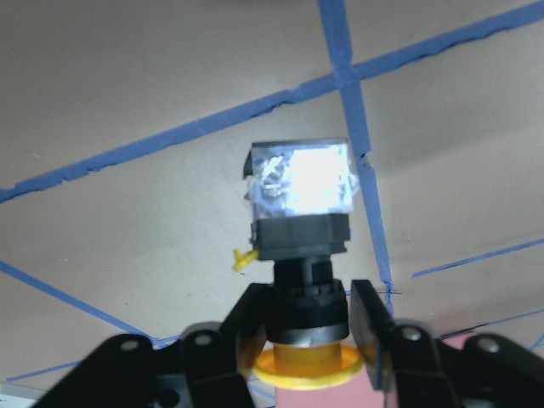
**Question:** From where this photo was taken, how far away is the point at <82, 120>?
**Answer:** about 17.5 cm

**Question:** Which would the camera see as farther away: the point at <52, 348> or the point at <99, 189>?
**Answer:** the point at <52, 348>

**Question:** Taking depth into account, what's the distance between the point at <82, 120> and the point at <52, 348>?
**Answer:** about 28.9 cm

**Question:** the depth at the point at <279, 173>?
**Answer:** about 12.9 cm

**Question:** Work out how far the point at <484, 387> is from the camera's viewpoint.
**Answer:** about 9.6 cm

**Question:** How far are the point at <103, 331> and the point at <224, 335> from each other?
**Answer:** about 30.0 cm

**Question:** Find the depth of the point at <224, 335>.
**Answer:** about 10.9 cm

**Question:** Find out if the point at <103, 331> is farther than 10 cm from the camera
**Answer:** yes

